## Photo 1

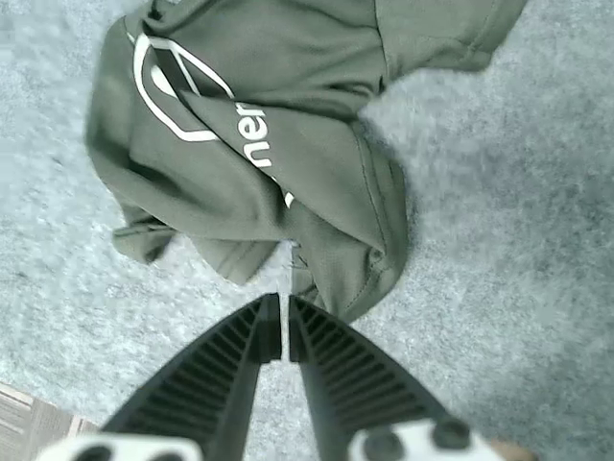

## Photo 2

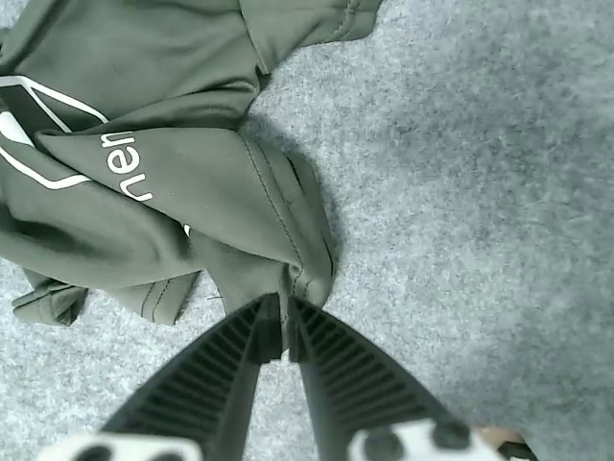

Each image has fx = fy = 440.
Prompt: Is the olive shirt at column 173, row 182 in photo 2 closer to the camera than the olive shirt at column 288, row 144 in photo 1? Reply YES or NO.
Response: YES

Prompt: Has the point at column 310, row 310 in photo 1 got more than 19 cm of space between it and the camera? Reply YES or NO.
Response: NO

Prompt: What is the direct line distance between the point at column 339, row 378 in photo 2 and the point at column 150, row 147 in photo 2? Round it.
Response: approximately 11 cm

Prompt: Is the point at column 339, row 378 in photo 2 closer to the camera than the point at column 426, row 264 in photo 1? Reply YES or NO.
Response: YES

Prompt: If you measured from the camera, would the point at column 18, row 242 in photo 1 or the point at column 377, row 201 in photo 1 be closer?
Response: the point at column 377, row 201 in photo 1

